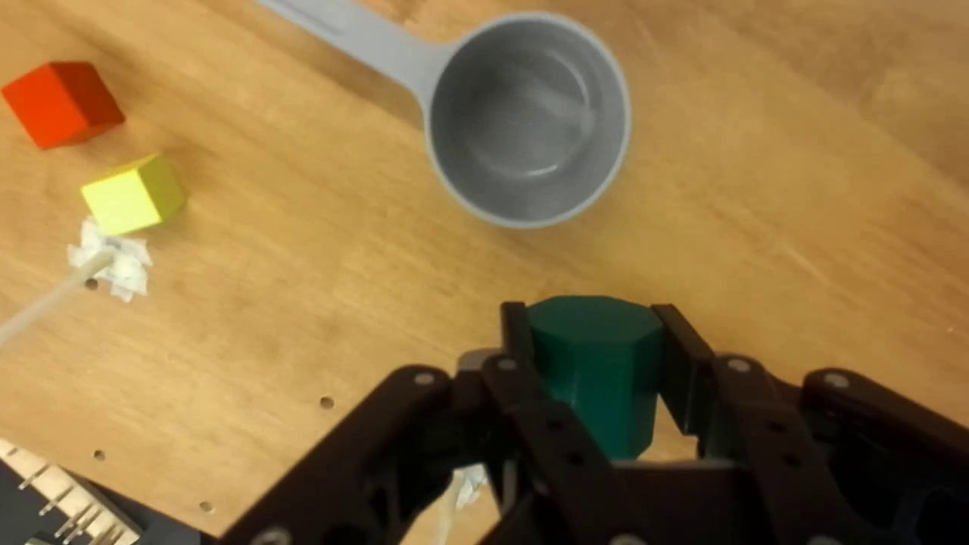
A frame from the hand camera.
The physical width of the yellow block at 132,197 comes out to 1.3 in.
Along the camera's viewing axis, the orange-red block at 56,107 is 10.7 in out.
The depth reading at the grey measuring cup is 10.1 in.
